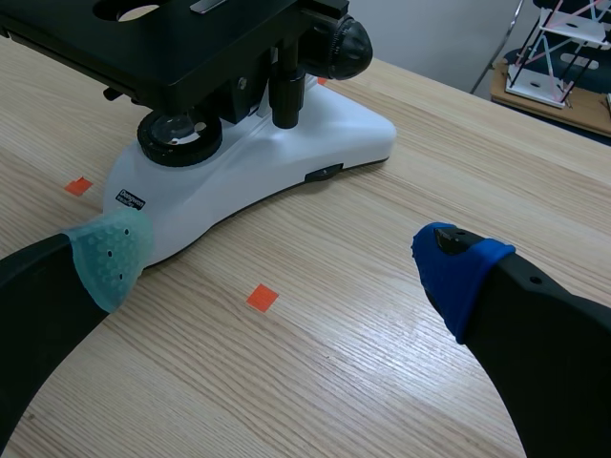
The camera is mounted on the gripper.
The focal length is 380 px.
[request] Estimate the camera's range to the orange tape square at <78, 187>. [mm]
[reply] 356 mm
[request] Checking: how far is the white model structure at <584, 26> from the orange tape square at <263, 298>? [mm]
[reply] 1104 mm
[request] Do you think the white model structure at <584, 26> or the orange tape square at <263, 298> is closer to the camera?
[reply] the orange tape square
